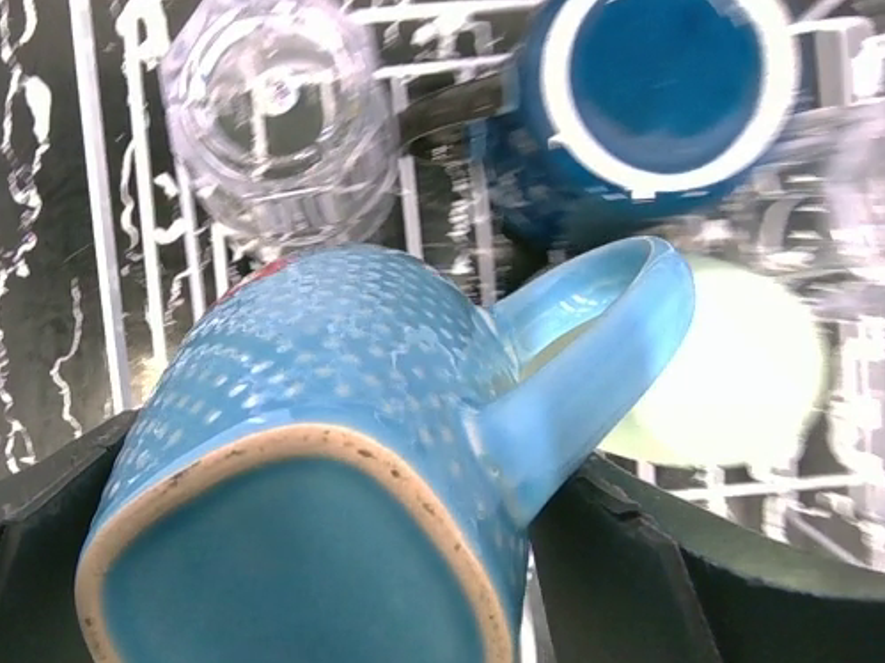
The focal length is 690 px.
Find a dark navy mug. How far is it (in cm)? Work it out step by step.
Position in the image: (641, 98)
Endpoints: (541, 10), (703, 207)
Size in the image = √((703 − 541)² + (207 − 10)²) = 255 px
Actual size ≈ 7.6 cm
Depth = focal length × actual size ÷ size in the image = 690 × 7.6 ÷ 255 = 20.6 cm
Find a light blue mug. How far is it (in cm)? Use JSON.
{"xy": [302, 571], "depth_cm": 8.1}
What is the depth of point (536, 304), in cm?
14.3
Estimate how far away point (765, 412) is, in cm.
18.2
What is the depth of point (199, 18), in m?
0.202
